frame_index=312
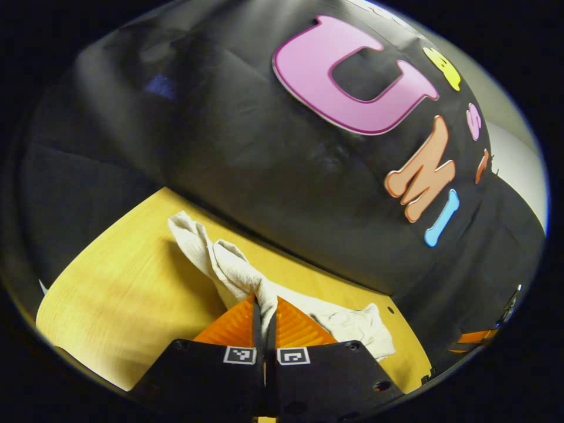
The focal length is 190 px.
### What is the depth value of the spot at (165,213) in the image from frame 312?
0.311 meters

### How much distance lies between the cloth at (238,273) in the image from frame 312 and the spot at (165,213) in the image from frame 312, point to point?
0.254 meters

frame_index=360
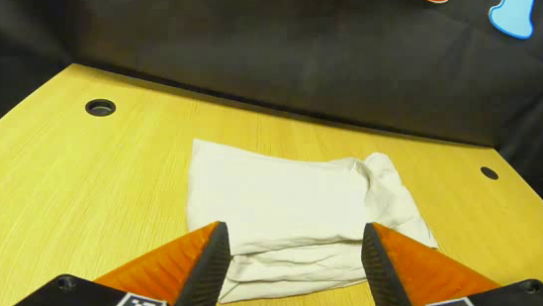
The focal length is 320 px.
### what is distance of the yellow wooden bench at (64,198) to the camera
0.321 meters

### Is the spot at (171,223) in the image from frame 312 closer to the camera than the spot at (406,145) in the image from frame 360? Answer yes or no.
Yes

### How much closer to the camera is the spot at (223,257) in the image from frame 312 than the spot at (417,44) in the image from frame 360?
0.348 meters

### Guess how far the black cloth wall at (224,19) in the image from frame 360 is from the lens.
0.453 meters

